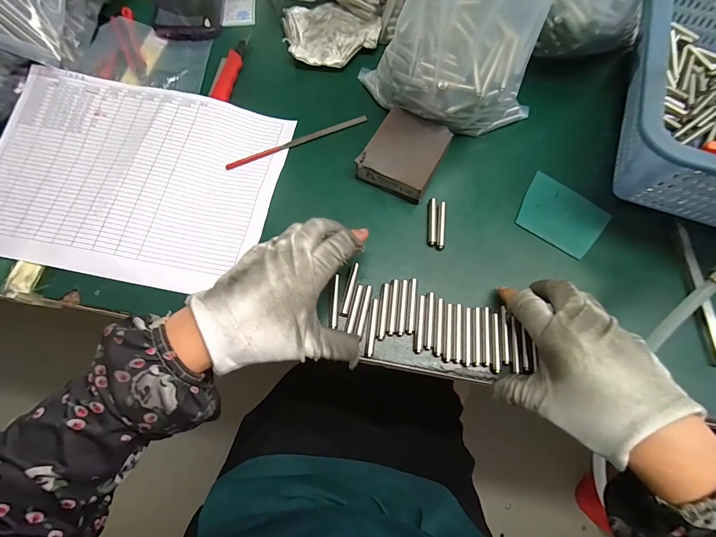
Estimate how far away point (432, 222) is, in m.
0.330
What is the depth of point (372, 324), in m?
0.289
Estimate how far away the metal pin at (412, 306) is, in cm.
29.8
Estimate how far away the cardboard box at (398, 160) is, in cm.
35.2
